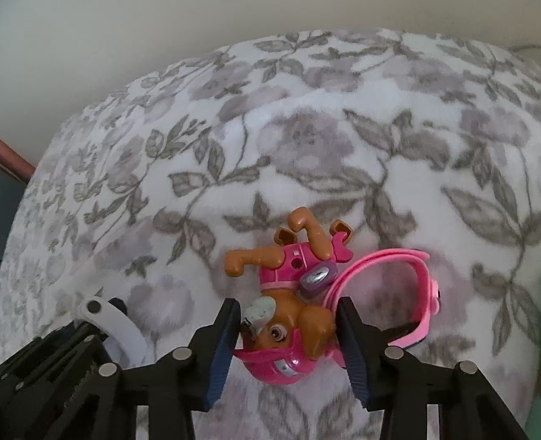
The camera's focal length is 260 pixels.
### Is distance camera to the spot at pixel (369, 235) smaller than 3 inches? (yes/no)
No.

### Check which of the spot at pixel (250, 239) and the spot at pixel (173, 86) is farther from the camera.
spot at pixel (173, 86)

### How far back is the spot at pixel (209, 219) relative to the spot at pixel (224, 392), as seen by the camera in inches? Leave out the unit.
1.9

### closer one? the spot at pixel (472, 109) / the spot at pixel (496, 270)
spot at pixel (496, 270)

### Not the pixel distance, the real one: how far is the spot at pixel (369, 235) from the spot at pixel (224, 392) in inches? Leave out the unit.
4.9

### Not the pixel distance, the real one: how far is the spot at pixel (496, 270) from the spot at pixel (250, 239) in inches? Leave out the unit.
6.0

